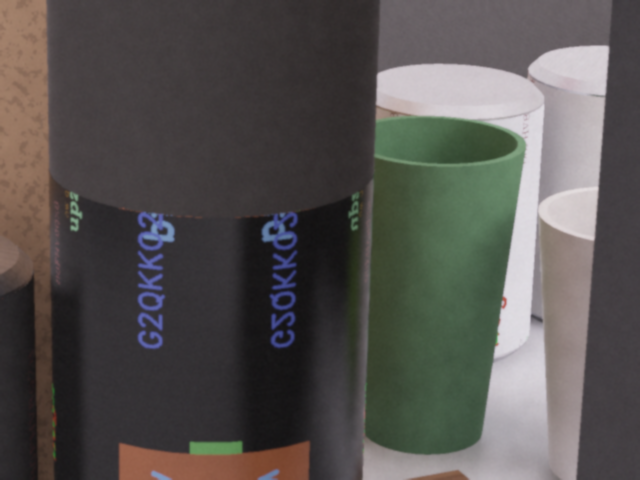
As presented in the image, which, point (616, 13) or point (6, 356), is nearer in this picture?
point (616, 13)

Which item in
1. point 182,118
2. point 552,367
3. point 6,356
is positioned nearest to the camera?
point 182,118

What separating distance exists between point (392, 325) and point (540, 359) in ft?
0.416

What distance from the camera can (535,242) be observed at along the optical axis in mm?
865

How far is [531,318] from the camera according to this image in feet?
2.891

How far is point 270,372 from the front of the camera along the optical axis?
529mm

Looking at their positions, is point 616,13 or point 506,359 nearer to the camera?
point 616,13

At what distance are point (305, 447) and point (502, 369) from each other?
294 mm

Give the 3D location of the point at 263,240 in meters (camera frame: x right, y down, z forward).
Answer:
(-0.014, 0.000, 0.516)

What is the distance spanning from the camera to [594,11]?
432.6 cm

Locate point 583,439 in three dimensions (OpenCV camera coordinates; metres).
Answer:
(0.057, 0.043, 0.441)

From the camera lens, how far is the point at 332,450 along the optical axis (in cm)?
55.1

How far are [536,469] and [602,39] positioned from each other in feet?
11.210

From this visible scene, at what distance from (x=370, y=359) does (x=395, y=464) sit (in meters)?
0.039

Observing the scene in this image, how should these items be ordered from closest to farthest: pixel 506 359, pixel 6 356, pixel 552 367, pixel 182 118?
1. pixel 182 118
2. pixel 6 356
3. pixel 552 367
4. pixel 506 359

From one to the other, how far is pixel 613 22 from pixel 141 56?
5.36 inches

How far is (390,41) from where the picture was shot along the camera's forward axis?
4.018m

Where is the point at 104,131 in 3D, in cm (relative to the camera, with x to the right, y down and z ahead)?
(-5.4, -2.7, 51.3)

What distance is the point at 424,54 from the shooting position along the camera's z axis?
12.877 ft

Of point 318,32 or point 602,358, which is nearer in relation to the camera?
point 602,358

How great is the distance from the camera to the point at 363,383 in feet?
1.850

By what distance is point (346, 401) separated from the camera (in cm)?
55.2

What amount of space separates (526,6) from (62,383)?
12.711ft
